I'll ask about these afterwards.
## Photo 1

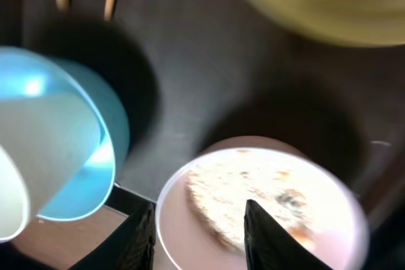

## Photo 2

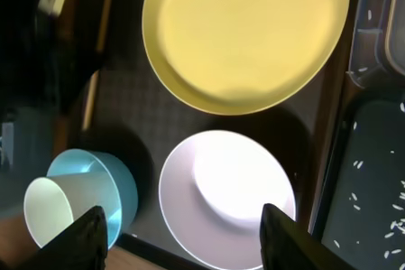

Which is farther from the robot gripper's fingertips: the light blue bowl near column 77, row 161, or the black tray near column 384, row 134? the light blue bowl
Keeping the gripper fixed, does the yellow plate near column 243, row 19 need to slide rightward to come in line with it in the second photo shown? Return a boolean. false
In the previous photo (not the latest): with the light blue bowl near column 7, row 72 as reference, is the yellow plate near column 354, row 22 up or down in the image up
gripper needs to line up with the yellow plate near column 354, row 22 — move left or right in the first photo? right
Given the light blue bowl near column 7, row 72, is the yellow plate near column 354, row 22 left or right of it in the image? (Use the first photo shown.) right
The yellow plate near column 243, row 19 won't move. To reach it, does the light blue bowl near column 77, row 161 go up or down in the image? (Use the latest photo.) up
